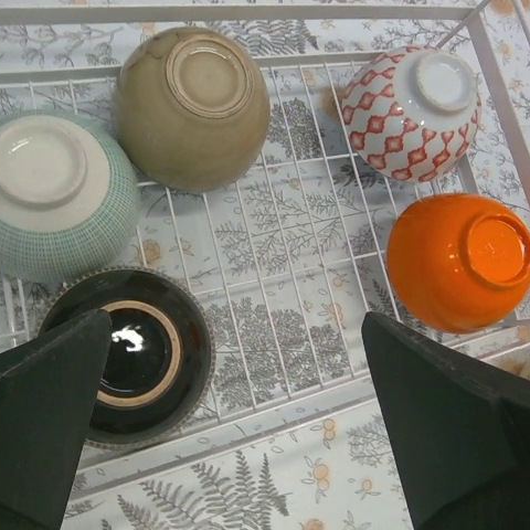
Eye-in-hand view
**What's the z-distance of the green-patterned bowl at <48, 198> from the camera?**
0.228 meters or so.

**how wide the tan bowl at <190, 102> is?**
Maybe 0.103 meters.

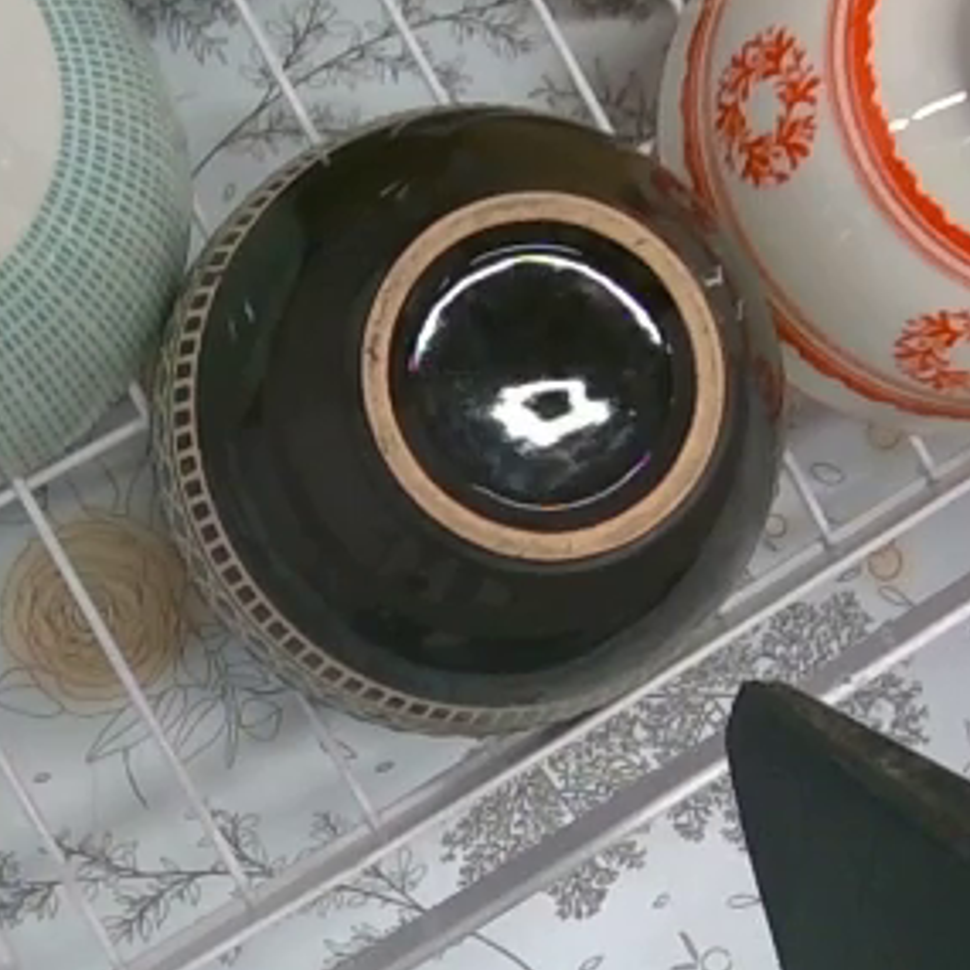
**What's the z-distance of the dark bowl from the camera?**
0.185 meters or so.

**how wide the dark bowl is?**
Maybe 0.097 meters.

